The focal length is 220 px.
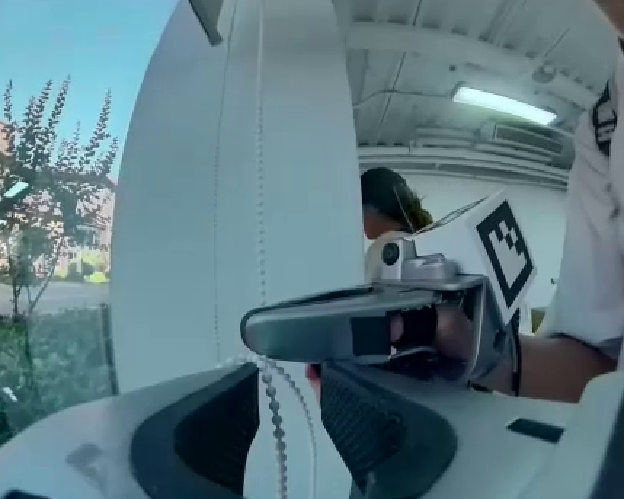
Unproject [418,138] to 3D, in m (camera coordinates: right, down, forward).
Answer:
(1.144, -1.169, 2.127)

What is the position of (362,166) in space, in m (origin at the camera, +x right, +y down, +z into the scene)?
(0.578, -0.925, 2.376)

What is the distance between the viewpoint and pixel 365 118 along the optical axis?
80.51 inches

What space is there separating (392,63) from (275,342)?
2.02 metres

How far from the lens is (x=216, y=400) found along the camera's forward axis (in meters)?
0.06

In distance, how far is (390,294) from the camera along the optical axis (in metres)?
0.11

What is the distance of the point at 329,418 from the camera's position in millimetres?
86

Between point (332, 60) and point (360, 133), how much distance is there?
2313 millimetres

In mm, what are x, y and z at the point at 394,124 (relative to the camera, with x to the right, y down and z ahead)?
(892, -1311, 2108)

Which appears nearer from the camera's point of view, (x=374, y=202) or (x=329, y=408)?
(x=329, y=408)

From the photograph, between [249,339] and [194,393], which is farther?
[249,339]

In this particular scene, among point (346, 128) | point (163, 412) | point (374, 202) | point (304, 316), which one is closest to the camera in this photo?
point (163, 412)

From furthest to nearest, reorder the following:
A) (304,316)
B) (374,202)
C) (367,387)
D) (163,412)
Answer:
(374,202)
(304,316)
(367,387)
(163,412)

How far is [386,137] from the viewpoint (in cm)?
235.4

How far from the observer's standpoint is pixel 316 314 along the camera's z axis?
0.10m

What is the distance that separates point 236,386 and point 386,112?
2.45m

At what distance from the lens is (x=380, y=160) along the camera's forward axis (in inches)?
89.34

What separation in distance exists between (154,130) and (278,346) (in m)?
0.38

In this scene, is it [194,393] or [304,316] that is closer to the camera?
[194,393]

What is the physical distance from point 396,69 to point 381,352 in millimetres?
2049

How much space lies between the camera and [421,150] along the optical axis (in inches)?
82.85

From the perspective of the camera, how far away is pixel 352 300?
110 millimetres
